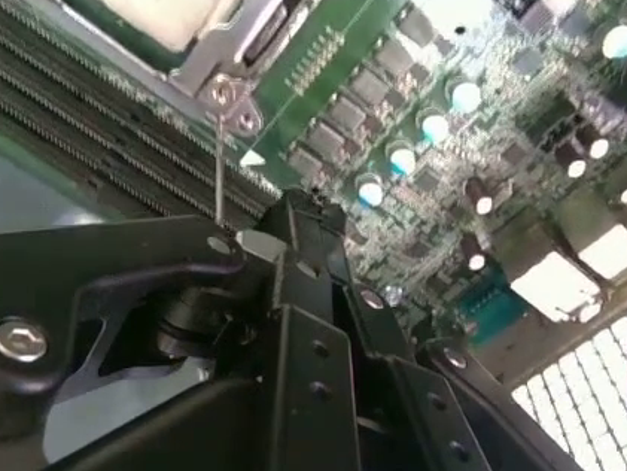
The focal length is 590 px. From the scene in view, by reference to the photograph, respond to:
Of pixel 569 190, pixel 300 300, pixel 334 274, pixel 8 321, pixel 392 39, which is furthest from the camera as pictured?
pixel 569 190

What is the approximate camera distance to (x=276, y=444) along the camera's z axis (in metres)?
0.07

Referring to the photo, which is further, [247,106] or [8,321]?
[247,106]

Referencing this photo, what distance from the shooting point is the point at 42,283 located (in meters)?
0.08

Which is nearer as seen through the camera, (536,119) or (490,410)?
(490,410)

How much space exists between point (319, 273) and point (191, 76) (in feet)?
0.28

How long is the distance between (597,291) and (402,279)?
0.06 meters

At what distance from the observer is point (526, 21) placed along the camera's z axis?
155 mm

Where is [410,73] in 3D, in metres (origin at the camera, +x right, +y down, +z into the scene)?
(0.029, -0.048, 0.182)

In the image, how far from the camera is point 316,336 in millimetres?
94

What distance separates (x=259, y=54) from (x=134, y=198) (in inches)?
2.72

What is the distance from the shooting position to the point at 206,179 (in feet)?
0.66

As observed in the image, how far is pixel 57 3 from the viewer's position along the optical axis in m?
0.17

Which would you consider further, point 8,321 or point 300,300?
point 300,300

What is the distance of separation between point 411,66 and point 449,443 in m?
0.12

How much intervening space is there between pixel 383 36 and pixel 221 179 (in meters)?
0.07

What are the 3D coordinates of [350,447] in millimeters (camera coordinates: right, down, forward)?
(5, 27, 74)

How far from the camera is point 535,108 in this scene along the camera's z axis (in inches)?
7.33

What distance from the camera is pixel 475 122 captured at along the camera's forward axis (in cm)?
18.9

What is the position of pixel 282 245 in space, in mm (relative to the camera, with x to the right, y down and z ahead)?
(-7, 2, 130)

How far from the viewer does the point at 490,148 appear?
0.19 m

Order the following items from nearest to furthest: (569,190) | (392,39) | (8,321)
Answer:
(8,321) → (392,39) → (569,190)

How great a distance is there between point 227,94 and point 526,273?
0.11 metres
